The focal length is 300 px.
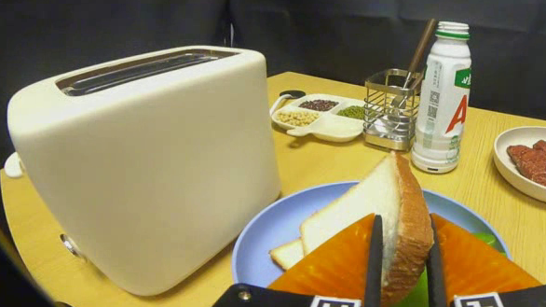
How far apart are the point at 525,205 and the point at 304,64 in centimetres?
67.2

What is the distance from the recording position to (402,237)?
106mm

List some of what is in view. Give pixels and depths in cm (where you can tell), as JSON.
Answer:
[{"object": "bottle", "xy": [443, 100], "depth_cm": 28.6}, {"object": "leafy greens", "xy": [413, 305]}, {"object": "blue plate", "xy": [264, 235], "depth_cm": 24.3}, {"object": "wire holder", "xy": [391, 108]}, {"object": "white toaster", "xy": [143, 160]}]

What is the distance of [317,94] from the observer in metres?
0.59

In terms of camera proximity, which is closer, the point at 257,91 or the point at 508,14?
the point at 257,91

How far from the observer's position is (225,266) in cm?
25.1

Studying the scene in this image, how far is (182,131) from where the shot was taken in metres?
0.19

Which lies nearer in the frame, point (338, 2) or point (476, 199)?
point (476, 199)

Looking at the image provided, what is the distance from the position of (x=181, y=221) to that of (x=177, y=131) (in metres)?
0.07

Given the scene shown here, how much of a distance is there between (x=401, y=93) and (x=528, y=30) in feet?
1.27

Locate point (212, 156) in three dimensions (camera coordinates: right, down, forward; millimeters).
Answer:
(-45, 4, 218)

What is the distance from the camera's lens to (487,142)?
1.258 ft

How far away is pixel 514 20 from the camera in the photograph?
40.1 cm

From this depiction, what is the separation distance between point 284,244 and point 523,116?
61.7cm

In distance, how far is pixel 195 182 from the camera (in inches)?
8.23

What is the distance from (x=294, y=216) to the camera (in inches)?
10.48

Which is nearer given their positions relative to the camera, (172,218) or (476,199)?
(172,218)

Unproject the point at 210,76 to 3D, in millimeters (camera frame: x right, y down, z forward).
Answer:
(-45, -54, 195)
